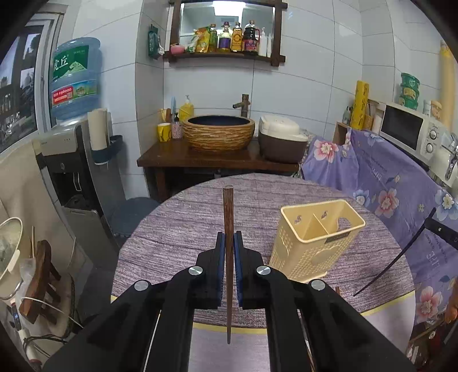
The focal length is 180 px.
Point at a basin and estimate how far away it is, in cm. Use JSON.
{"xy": [205, 132], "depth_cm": 75.4}
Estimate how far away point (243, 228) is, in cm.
43.0
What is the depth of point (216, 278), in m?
0.072
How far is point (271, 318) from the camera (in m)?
0.048
